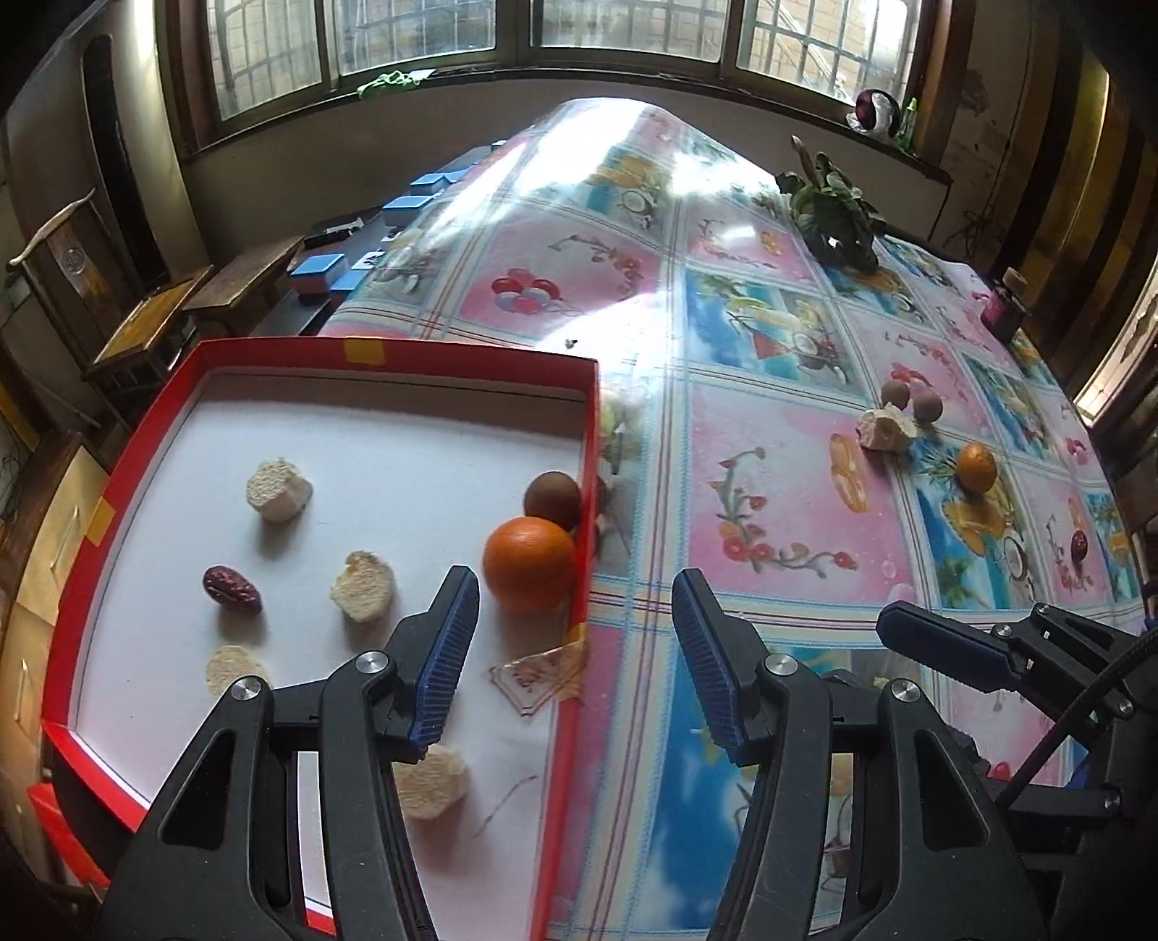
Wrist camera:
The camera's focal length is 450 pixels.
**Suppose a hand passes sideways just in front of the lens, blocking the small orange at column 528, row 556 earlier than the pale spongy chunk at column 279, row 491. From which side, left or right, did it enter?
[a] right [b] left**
a

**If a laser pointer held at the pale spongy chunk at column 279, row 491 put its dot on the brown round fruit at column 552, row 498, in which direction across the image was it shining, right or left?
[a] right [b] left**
a

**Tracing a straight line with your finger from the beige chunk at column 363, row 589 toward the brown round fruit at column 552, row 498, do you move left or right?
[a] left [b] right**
b

